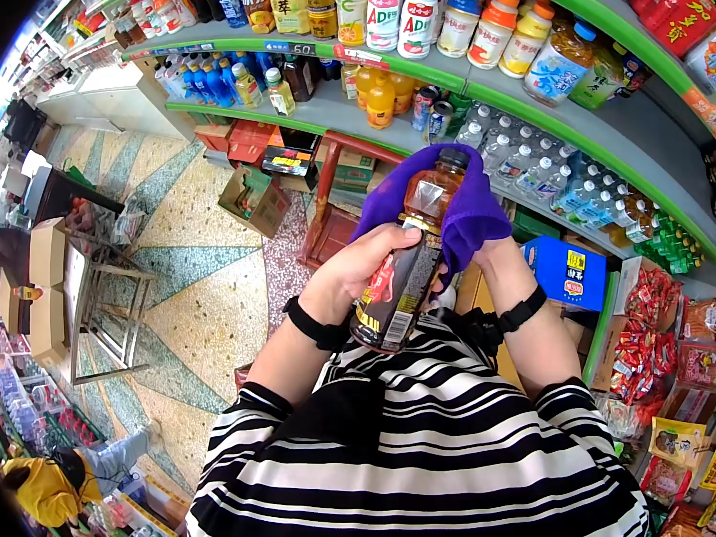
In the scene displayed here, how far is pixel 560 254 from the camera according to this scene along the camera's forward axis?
72.4 centimetres

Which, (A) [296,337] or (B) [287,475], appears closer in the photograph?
(B) [287,475]

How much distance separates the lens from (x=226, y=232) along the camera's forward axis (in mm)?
1388

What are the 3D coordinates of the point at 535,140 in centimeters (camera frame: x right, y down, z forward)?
(49.5, -37.7, 67.8)

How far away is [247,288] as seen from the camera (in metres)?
1.361

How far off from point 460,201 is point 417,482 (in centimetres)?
23.5

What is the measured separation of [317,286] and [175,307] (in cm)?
137.1

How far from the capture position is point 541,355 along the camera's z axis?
0.302 meters

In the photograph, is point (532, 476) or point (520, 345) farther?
point (520, 345)

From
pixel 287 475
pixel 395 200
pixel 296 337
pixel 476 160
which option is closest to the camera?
pixel 287 475

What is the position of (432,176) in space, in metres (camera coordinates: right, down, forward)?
(0.071, -0.091, 0.273)

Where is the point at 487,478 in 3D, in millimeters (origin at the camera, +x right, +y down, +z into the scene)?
(92, 160, 165)

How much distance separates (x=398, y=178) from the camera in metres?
0.300

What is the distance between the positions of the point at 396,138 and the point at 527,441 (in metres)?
0.875

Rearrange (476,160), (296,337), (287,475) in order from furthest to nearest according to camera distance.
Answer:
1. (296,337)
2. (476,160)
3. (287,475)

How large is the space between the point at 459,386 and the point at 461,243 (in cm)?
15.4

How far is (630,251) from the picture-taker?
0.730m

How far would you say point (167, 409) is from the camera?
48.91 inches

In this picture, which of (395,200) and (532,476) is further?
(395,200)

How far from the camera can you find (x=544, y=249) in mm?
732

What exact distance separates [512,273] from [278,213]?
1.160m

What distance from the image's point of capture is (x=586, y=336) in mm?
957

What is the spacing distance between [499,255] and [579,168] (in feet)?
2.160
